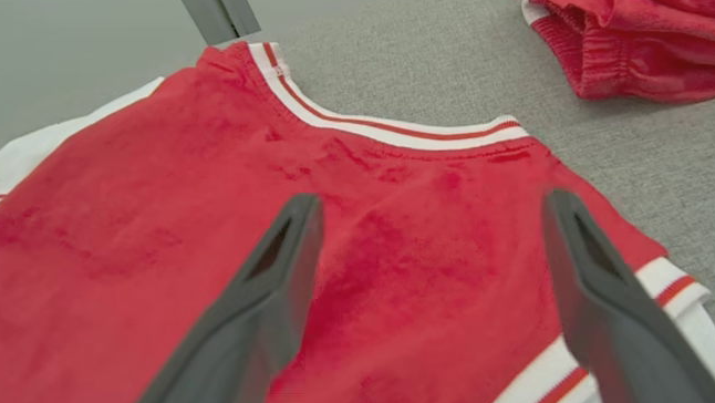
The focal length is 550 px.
From where the camera stands, is pixel [449, 135] or pixel [660, 193] closer? Format: JSON -> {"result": "pixel [660, 193]"}
need distance pixel [37, 386] to pixel [423, 272]
Answer in inches. Format: JSON -> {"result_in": 5.6}
Distance of pixel [37, 386] from the lens in inches? Format: JSON -> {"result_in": 8.2}
I want to know how far pixel [218, 237] is from the camera. Answer in inches. Format: JSON -> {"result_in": 9.2}
